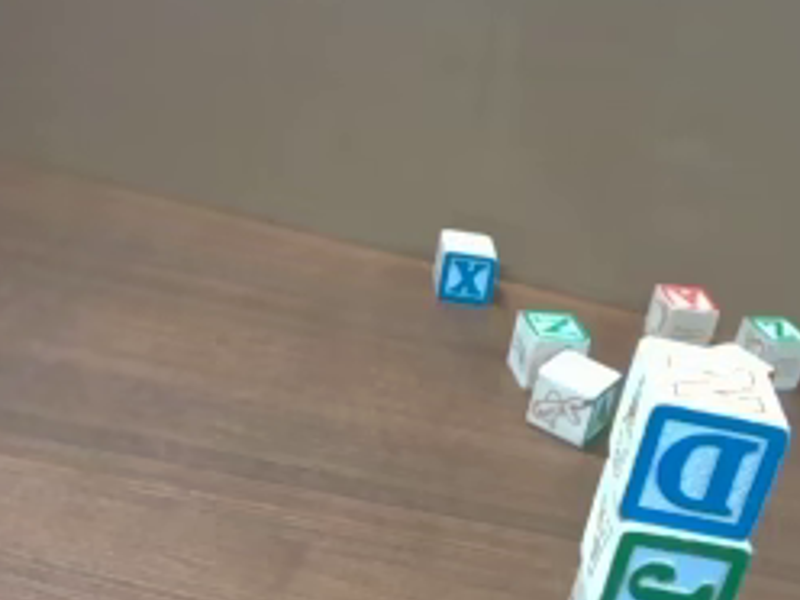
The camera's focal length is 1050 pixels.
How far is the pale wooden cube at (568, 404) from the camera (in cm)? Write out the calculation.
True size: about 3.7 cm
Opposite edges: (554, 434), (590, 362)
Size in pixels = sqrt((590 - 554)^2 + (434 - 362)^2) = 80 px
Distance from the camera = focal length * true size / size in pixels = 1050 * 3.7 / 80 = 48.6 cm
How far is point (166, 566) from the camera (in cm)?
35.3
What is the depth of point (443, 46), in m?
0.566
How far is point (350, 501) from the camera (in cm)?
40.6
